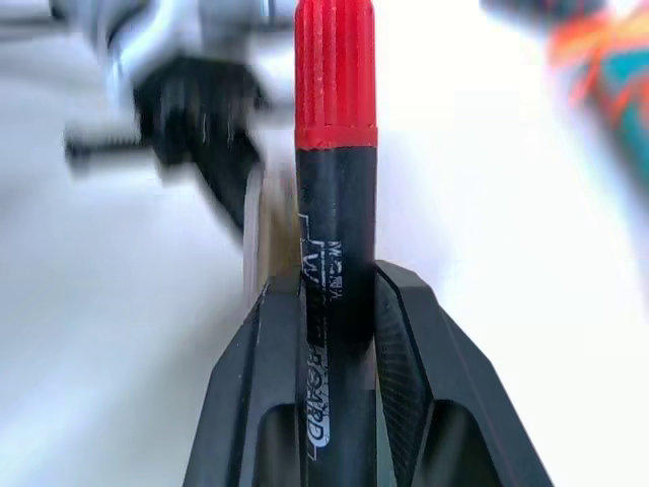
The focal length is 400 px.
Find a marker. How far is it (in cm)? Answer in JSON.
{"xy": [335, 71], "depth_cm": 8.2}
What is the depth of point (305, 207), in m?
0.089
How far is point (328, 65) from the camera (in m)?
0.082
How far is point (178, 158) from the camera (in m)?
0.183
